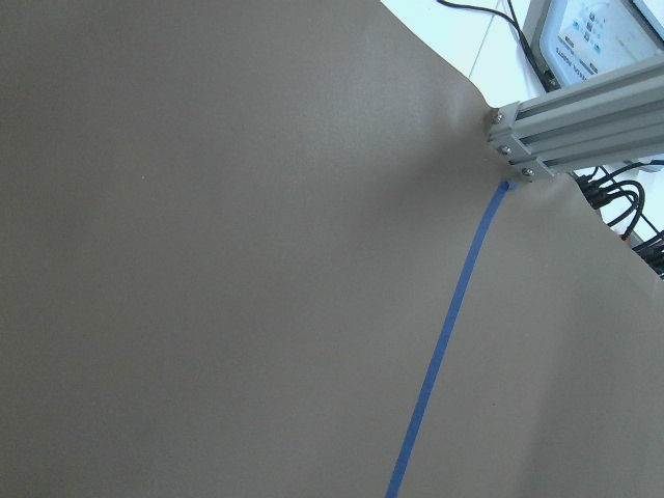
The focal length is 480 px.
- From the camera, how far is pixel (298, 332)? Tell me briefly.
- Maybe 29.8 centimetres.
- Checking: how far is pixel (333, 258) from my camera right now? Tell me briefly.
- Maybe 31.3 centimetres.
- Is pixel (595, 282) more distant from the camera than 30 centimetres? Yes or no?
- yes
- Kindly provide the distance between pixel (298, 332) and pixel (228, 443). Tell me briefly.
- Roughly 7.4 centimetres.
- Pixel (228, 443) vs pixel (25, 414): is the first one farther from the camera? Yes or no?
- yes
- How far away does pixel (173, 415) sit from the point where this was shot? Answer in a sentence.
- I'd say 25.8 centimetres.
- Measure pixel (333, 258) to pixel (107, 402), straight line. Tell me briefly.
- roughly 15.2 centimetres
- Quick one: depth of pixel (107, 402)? Tell me briefly.
- Depth: 24.1 centimetres.
